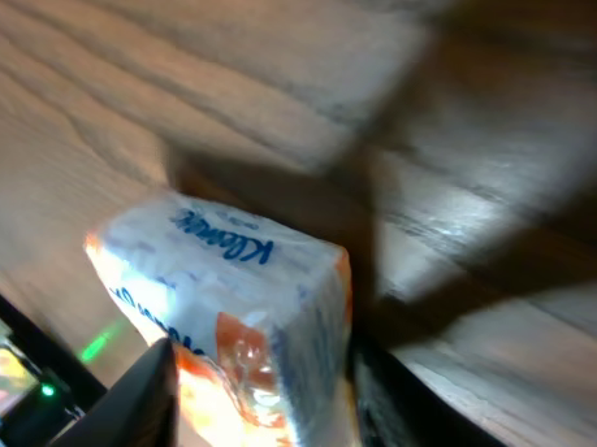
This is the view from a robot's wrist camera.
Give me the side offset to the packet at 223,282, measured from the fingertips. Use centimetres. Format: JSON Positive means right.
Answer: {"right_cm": -0.6}
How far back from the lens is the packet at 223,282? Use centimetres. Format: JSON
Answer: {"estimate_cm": 7.9}
